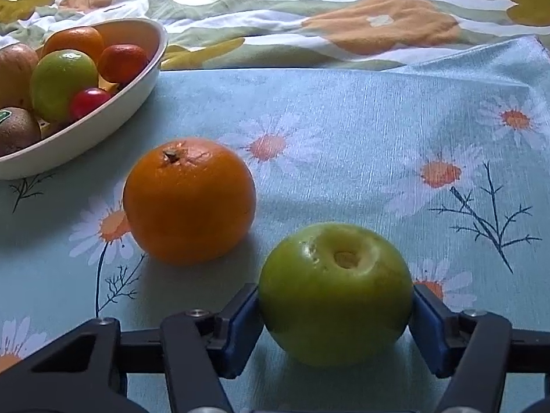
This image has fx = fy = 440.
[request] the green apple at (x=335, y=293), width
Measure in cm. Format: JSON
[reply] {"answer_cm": 4.7}
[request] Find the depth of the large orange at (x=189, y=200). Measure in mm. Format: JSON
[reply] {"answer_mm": 167}
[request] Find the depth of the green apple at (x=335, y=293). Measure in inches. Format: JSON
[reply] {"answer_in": 4.7}
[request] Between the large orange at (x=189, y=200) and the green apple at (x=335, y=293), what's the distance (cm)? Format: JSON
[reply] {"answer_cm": 7.9}
